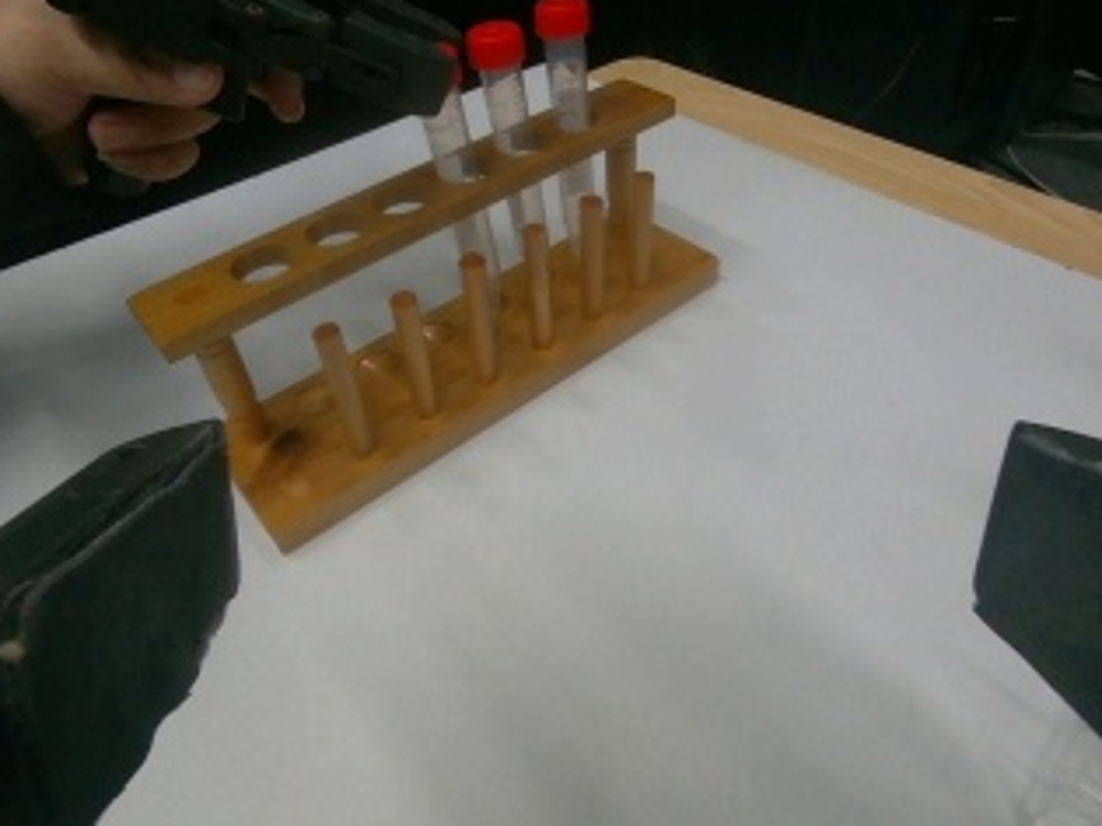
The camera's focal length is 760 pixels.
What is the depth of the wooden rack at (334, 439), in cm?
30.3
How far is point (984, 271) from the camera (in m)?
0.367
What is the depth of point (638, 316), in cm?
34.8
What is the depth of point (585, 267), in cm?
32.5
